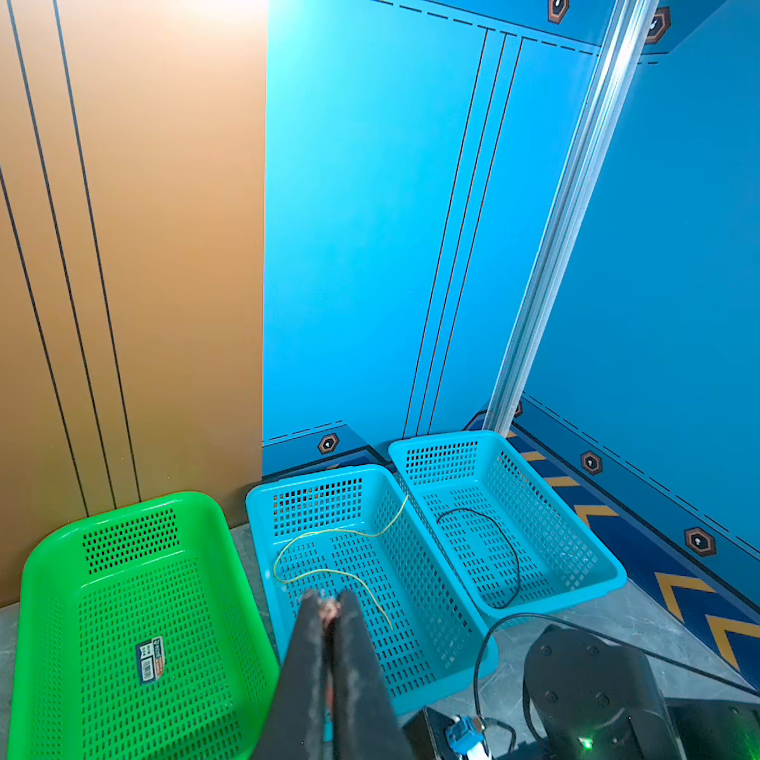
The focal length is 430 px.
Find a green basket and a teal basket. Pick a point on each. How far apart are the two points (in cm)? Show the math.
Green basket: at (136, 576), depth ≈ 67.1 cm
Teal basket: at (465, 473), depth ≈ 91.7 cm
Difference in the image plane ≈ 60.4 cm
Depth difference = 91.7 - 67.1 = 24.6 cm
Distance = √(difference in the image plane² + depth difference²) = √(60.4² + 24.6²) = 65.2 cm
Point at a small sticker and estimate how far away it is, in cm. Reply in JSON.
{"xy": [149, 650], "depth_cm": 58.2}
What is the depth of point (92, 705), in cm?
52.6
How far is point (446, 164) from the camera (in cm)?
66.4
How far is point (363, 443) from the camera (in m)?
0.88
